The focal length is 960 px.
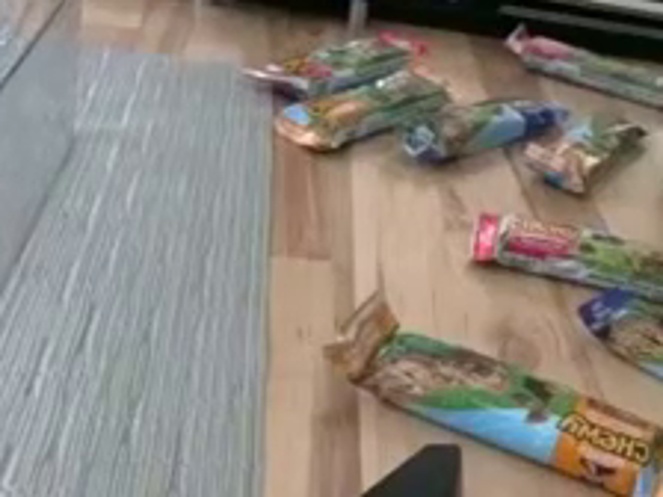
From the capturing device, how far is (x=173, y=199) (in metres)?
0.470

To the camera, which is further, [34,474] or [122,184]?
[122,184]

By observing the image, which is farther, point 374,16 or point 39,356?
point 374,16

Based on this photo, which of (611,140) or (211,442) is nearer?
(211,442)

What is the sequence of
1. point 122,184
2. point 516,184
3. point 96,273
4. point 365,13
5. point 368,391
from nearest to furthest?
point 368,391, point 96,273, point 122,184, point 516,184, point 365,13

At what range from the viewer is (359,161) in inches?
20.87

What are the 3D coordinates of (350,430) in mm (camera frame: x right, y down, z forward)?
(8, 64, 341)

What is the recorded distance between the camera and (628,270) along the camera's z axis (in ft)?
1.427

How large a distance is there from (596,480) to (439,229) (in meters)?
0.182

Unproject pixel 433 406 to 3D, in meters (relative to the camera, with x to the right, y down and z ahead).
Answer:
(0.037, 0.057, 0.342)

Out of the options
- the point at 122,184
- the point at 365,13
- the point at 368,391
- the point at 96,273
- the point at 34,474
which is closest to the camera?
the point at 34,474

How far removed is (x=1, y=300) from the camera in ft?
1.280

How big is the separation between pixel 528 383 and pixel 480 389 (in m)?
0.018

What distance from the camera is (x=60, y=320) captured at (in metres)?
0.382

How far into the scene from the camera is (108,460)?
1.050 ft

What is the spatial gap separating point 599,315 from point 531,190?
134 mm

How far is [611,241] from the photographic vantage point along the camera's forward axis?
448mm

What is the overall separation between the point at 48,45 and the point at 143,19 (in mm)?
265

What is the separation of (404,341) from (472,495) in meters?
0.070

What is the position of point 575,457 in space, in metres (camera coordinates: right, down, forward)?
(0.085, 0.073, 0.322)

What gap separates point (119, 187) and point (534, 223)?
0.194 metres

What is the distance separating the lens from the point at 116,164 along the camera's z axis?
493mm

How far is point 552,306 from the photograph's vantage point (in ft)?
1.390
